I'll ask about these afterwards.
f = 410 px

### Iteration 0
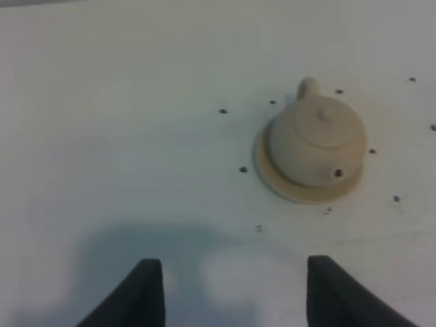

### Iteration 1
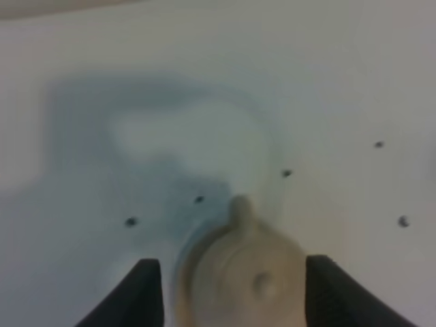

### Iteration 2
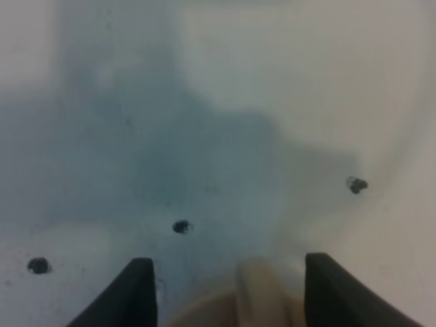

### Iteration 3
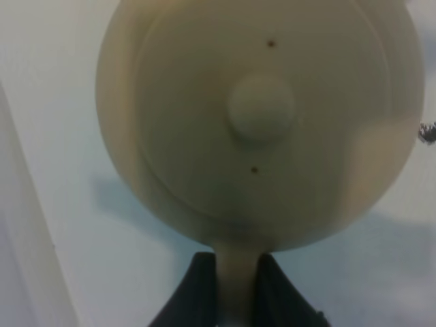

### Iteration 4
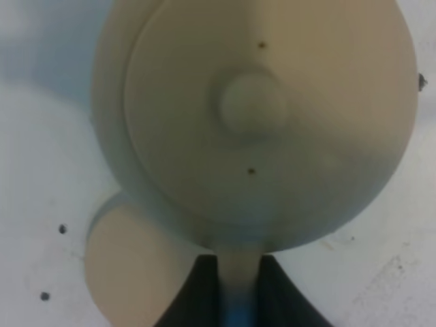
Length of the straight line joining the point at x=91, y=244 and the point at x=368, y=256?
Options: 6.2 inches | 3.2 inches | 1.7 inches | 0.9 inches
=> 6.2 inches
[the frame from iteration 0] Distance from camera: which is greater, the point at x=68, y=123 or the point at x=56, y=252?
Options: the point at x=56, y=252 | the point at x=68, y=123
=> the point at x=68, y=123
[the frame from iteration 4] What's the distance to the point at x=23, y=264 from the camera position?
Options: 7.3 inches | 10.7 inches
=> 10.7 inches
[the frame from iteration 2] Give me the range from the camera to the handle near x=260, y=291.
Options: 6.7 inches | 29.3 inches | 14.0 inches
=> 6.7 inches
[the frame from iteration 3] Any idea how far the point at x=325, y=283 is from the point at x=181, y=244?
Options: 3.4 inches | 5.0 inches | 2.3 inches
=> 3.4 inches
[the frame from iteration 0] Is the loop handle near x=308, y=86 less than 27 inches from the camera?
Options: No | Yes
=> Yes
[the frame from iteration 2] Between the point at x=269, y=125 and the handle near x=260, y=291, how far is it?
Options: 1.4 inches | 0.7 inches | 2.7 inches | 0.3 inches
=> 2.7 inches
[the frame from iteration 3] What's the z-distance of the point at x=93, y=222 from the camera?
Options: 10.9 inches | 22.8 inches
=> 10.9 inches
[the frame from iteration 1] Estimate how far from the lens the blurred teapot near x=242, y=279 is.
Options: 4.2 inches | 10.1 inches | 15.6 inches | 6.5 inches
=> 10.1 inches
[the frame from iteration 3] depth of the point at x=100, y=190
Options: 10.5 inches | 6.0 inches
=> 10.5 inches
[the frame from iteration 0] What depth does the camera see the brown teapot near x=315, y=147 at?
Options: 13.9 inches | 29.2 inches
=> 13.9 inches
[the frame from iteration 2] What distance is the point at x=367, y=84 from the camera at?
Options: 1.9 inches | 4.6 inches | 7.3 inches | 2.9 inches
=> 7.3 inches
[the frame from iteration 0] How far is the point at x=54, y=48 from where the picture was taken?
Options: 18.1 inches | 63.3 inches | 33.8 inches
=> 18.1 inches
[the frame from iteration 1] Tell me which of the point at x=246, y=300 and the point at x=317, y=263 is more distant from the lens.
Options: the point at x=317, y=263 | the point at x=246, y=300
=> the point at x=246, y=300
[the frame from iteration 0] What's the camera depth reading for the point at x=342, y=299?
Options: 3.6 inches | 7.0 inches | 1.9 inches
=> 3.6 inches
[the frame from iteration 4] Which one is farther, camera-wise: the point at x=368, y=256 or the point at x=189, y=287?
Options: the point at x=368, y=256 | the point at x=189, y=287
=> the point at x=368, y=256
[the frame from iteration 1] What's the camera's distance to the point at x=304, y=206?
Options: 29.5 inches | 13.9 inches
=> 13.9 inches
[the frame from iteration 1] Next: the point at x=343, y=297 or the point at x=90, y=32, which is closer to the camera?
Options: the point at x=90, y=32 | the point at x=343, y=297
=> the point at x=343, y=297
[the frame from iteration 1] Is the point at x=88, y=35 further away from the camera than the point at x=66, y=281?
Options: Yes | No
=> Yes
